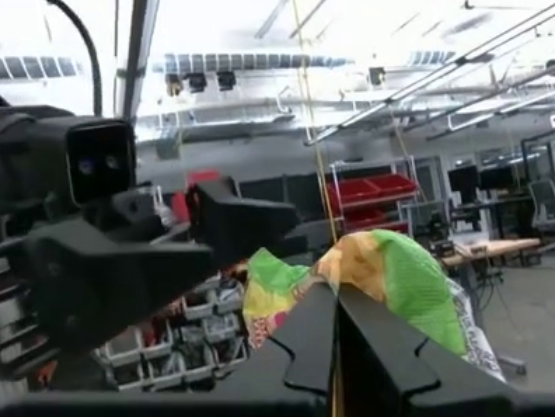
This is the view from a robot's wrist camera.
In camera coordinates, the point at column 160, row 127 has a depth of 4.67 m.
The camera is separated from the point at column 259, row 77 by 4.66 m.
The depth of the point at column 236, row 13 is 3.74 m.
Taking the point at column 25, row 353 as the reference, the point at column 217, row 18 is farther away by 3.56 m.
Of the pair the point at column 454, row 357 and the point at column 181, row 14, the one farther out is the point at column 181, row 14.
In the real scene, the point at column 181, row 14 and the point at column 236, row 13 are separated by 0.44 m, point to point.
